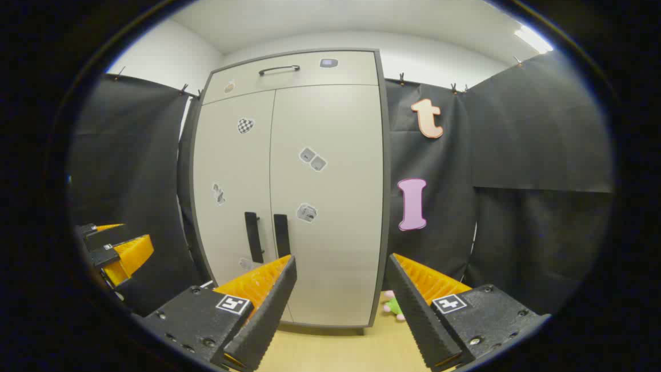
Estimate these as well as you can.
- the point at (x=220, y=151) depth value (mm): 411
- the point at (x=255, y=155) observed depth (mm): 409
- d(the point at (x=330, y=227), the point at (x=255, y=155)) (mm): 262
